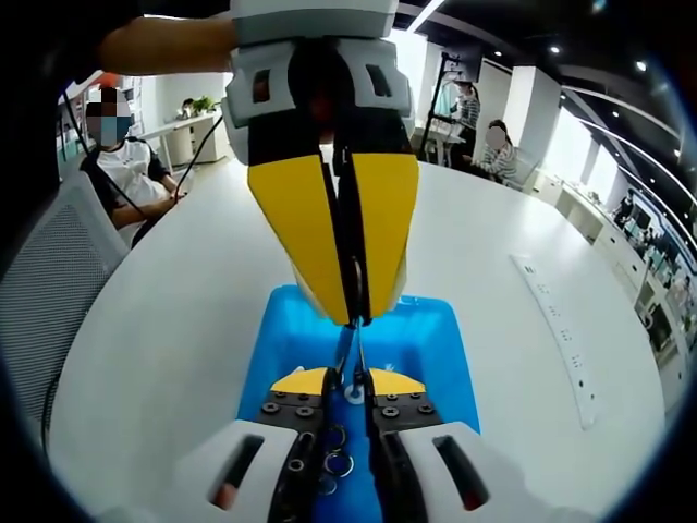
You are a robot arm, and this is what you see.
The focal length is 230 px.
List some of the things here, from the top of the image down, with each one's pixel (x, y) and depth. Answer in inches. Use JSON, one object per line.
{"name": "green potted plant", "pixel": [203, 105], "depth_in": 90.6}
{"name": "white cabinet", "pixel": [216, 147], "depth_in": 100.5}
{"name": "gray mesh chair", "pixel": [523, 181], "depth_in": 65.2}
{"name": "blue plastic tray", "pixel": [420, 340], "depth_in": 6.5}
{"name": "metal ring", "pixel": [338, 429], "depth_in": 4.8}

